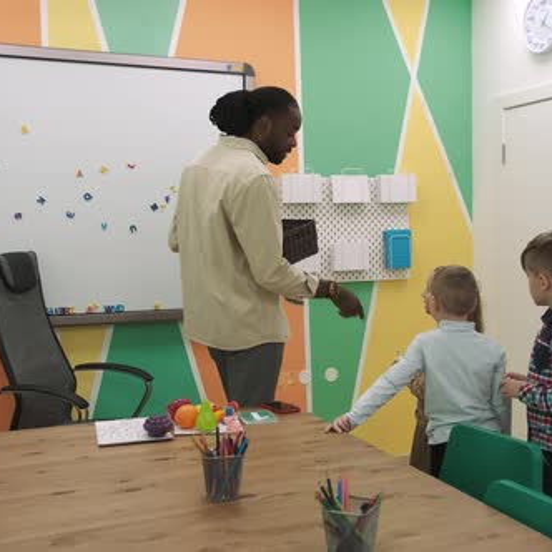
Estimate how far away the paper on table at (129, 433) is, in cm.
210.5
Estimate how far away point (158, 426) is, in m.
2.04
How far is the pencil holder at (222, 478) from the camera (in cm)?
155.3
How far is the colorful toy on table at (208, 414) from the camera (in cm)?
202.1
